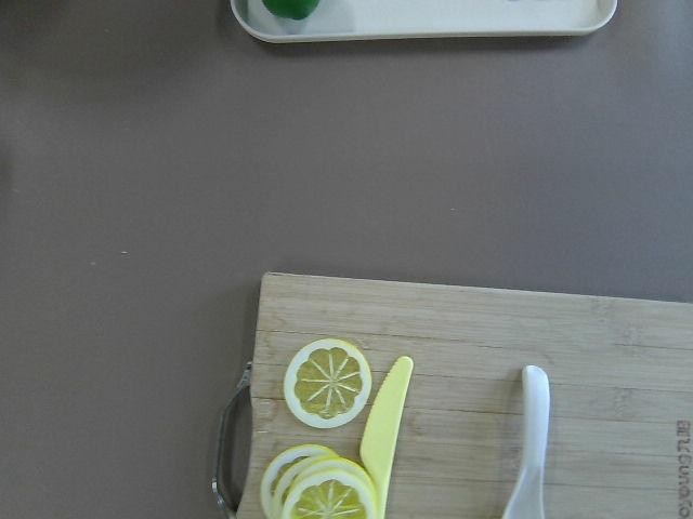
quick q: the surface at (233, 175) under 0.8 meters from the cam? Yes
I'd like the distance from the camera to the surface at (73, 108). 0.38 meters
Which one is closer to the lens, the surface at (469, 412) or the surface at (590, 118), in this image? The surface at (469, 412)
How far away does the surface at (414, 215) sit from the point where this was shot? 0.38 meters
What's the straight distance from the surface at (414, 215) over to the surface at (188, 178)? 0.17 meters
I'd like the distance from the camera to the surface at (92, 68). 0.38 meters
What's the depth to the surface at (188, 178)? 0.37 meters
